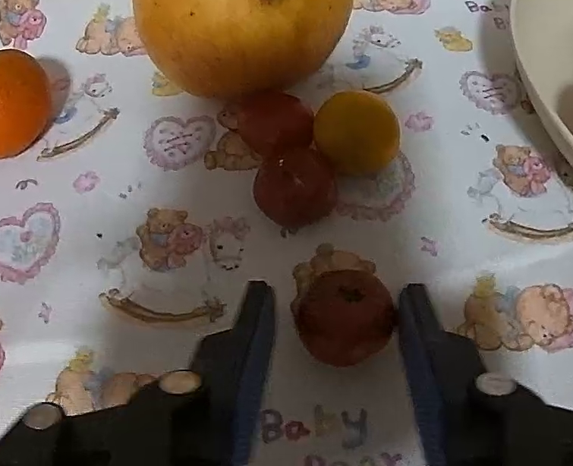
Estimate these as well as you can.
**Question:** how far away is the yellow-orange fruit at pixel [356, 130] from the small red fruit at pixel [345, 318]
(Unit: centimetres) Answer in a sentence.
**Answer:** The vector from the small red fruit at pixel [345, 318] to the yellow-orange fruit at pixel [356, 130] has a length of 6.2 cm.

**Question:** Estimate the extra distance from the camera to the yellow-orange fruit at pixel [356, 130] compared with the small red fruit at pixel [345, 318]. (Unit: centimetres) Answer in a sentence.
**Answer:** The depth gap between the small red fruit at pixel [345, 318] and the farther yellow-orange fruit at pixel [356, 130] is 2.8 cm.

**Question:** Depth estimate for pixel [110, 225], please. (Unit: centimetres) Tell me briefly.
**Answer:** Measured from the camera, pixel [110, 225] is 16.1 cm away.

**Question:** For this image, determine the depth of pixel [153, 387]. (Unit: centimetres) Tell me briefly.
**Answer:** The distance from the camera to pixel [153, 387] is 8.2 cm.

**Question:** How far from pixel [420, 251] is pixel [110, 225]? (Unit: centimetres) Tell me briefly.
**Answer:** The straight-line distance between pixel [110, 225] and pixel [420, 251] is 10.9 cm.

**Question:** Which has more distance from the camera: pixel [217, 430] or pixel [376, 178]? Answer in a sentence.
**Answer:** Of pixel [376, 178] and pixel [217, 430], the one with the larger depth is pixel [376, 178].

